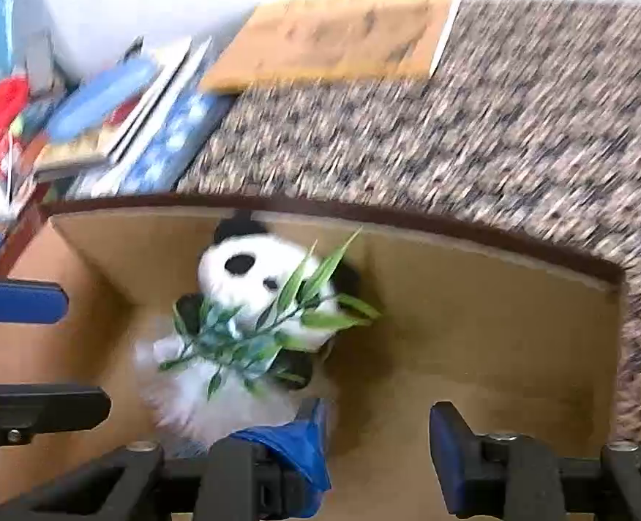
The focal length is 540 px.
In this photo, does the box at pixel (493, 328) lie less than 20 inches from the point the shot was taken from? Write 1 for yes and 0 for no.
1

Give me the direct distance from the patterned cloth at pixel (603, 131) to the orange book at pixel (339, 36). Roughly is fine. Don't use digits.
Twelve inches

What's the camera depth reading for the panda at pixel (244, 277)? Roughly is fine. Don't use digits.
Ten inches

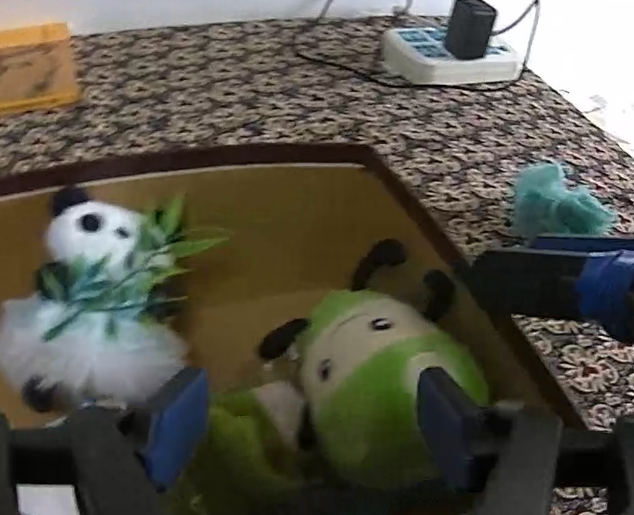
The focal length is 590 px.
In this photo, does the green plush at pixel (374, 383) lie less than 5 inches from the point the shot was taken from? Write 1 for yes and 0 for no.
0

Give me the direct distance from the white panda at pixel (90, 322) to the green plush at pixel (374, 383). Roughly is fine. Don't use digits.
Five inches

What's the camera depth reading for the spot at pixel (602, 75)? Roughly is fine. Don't use digits.
Forty-three inches

